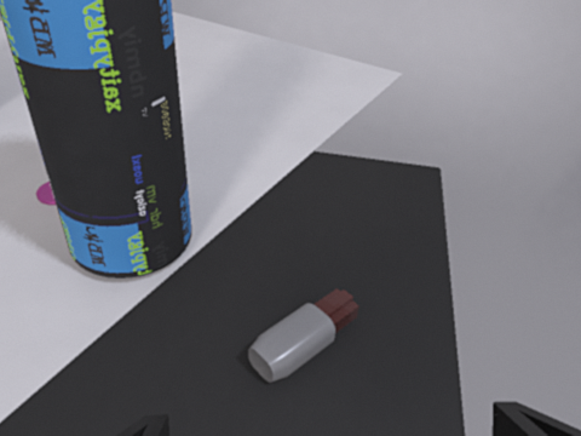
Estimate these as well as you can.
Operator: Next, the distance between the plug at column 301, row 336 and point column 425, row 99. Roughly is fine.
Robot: Looks like 227cm.
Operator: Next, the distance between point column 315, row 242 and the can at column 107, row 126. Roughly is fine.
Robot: Looks like 11cm.
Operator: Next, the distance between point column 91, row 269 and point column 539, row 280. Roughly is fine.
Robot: Looks like 147cm.
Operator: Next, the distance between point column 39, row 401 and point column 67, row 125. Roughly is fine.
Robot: Looks like 9cm.
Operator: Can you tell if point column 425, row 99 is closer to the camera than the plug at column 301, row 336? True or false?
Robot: false
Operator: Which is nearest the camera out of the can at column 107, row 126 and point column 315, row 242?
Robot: I'd say the can at column 107, row 126.
